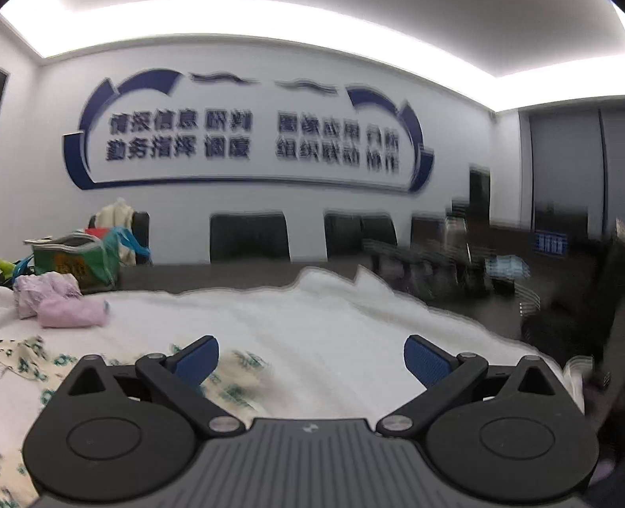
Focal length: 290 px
Q1. Which one is more in the foreground, the spot at (130, 223) or the folded pink garment at pixel (71, 313)?
A1. Looks like the folded pink garment at pixel (71, 313).

Q2. distance from the folded pink garment at pixel (71, 313) to the white cloth at pixel (332, 327)?
A2. Just about 0.51 m.

Q3. Which is the far one, the white cloth at pixel (332, 327) or the green bag at pixel (79, 263)?
A3. the green bag

Q4. How far away does the spot at (423, 69) sit from the point where this was shot?
A4. I'd say 2.77 m.

Q5. I want the one farther from the camera, the spot at (206, 301) or the spot at (290, 191).
A5. The spot at (290, 191) is further.

Q6. Estimate depth: the spot at (214, 139).
A6. I'd estimate 2.40 m.

Q7. If I'm looking through this camera, how far away is the spot at (361, 90)?
A7. Close to 2.70 m.

